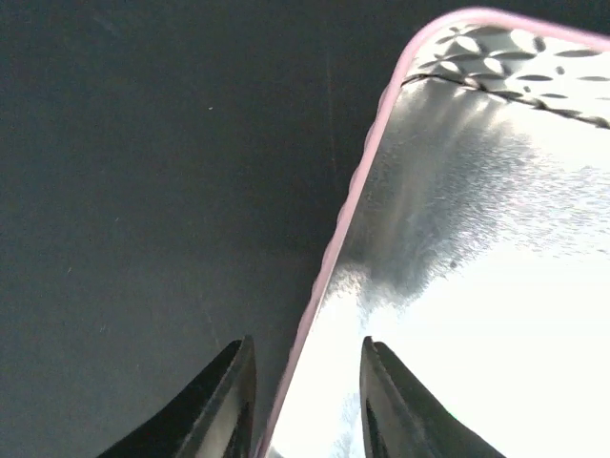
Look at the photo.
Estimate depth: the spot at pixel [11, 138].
Approximately 13.9 centimetres
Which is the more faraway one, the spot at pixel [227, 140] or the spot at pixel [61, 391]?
The spot at pixel [61, 391]
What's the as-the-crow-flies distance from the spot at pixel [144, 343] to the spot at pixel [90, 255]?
Approximately 4.0 centimetres
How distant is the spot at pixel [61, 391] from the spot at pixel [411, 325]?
Approximately 14.3 centimetres
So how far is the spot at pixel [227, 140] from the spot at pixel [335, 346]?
Approximately 8.0 centimetres
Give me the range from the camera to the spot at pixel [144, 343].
Approximately 14.2 centimetres
